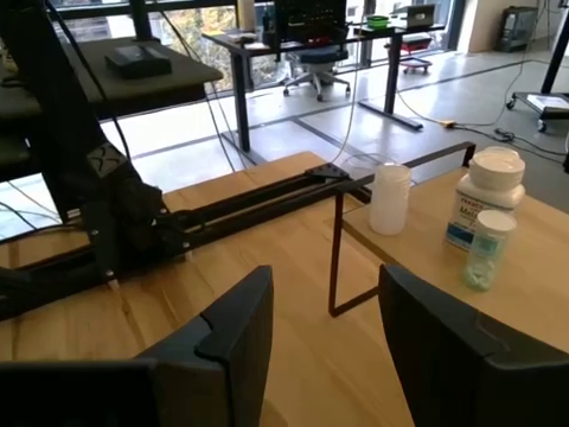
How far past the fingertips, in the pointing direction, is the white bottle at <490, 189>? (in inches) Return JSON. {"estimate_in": 7.8}
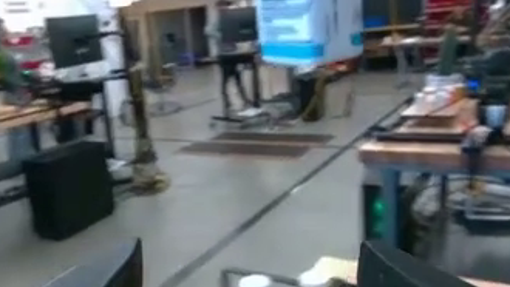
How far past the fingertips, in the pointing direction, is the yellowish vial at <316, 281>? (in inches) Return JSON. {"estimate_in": 11.4}
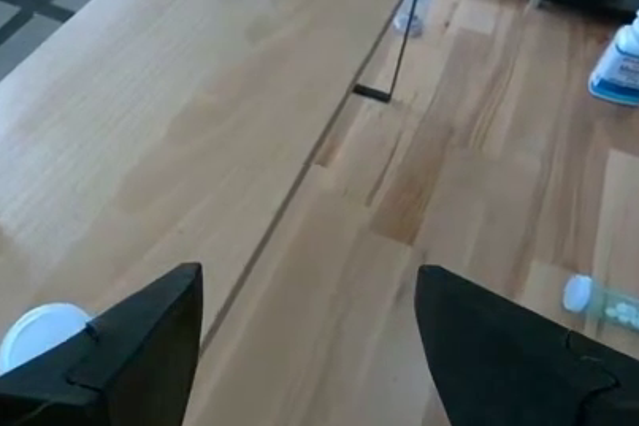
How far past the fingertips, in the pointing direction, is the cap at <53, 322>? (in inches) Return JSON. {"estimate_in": 1.7}
